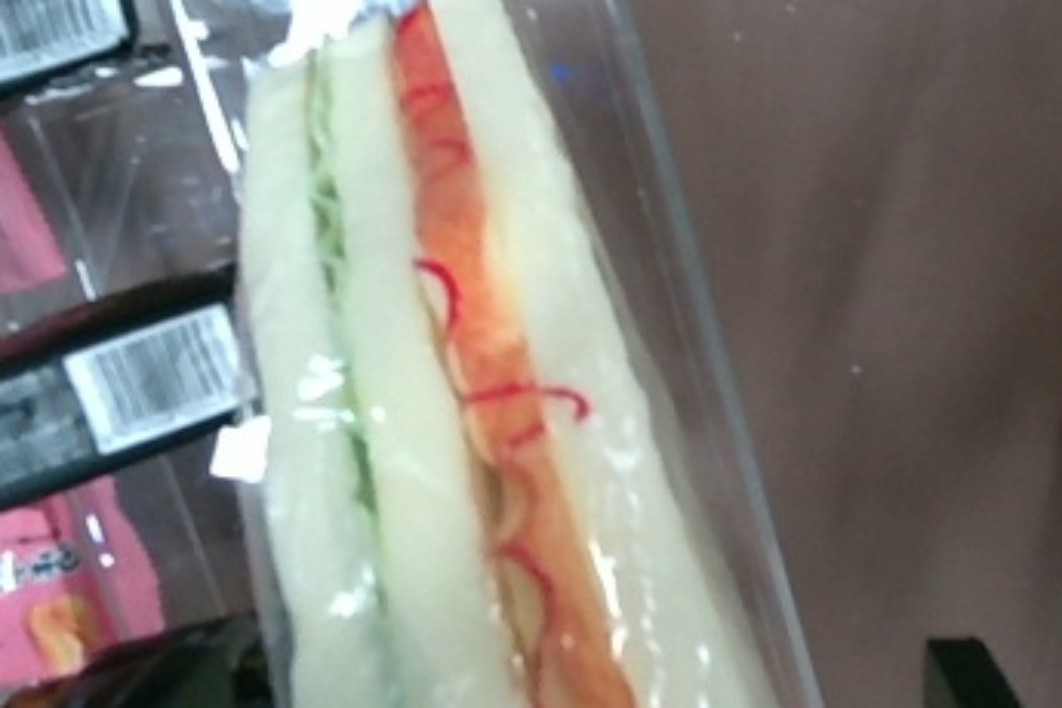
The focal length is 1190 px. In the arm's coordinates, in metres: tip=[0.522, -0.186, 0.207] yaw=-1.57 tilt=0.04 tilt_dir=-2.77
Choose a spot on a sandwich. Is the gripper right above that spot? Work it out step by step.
Sandwich: pixel (472, 524)
Going straight down, the gripper lands at: (588, 652)
Offset right in the image ≈ -0.014 m
Offset up in the image ≈ 0.021 m
Image right, in the arm's axes = (cos(yaw), sin(yaw)) = (cos(-1.57), sin(-1.57)) = (0.001, -1.000)
Image up, in the arm's axes = (-sin(yaw), cos(yaw)) = (1.000, 0.001)
Move = offset right * image right + offset up * image up = -0.014 * (0.001, -1.000) + 0.021 * (1.000, 0.001) = (0.021, 0.014) m
New position = tip + move = (0.522, -0.186) + (0.021, 0.014) = (0.543, -0.172) m
Length of the move = sqrt(0.021^2 + 0.014^2) = 0.025 m
Lined up (within 0.02 m)? 0.025 >= 0.02, so no
